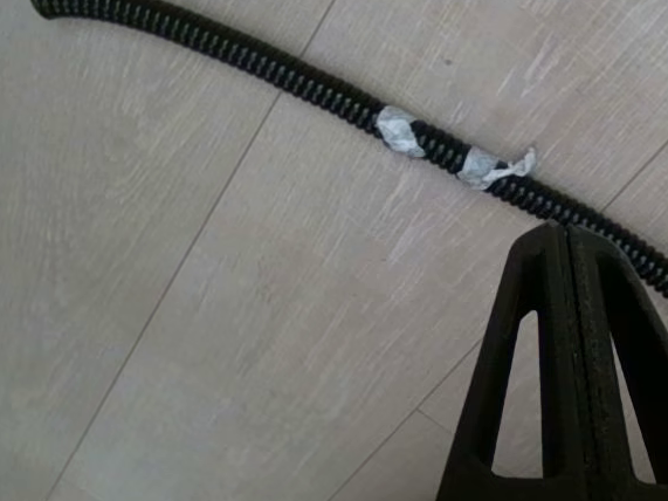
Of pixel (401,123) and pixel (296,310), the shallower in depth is pixel (401,123).
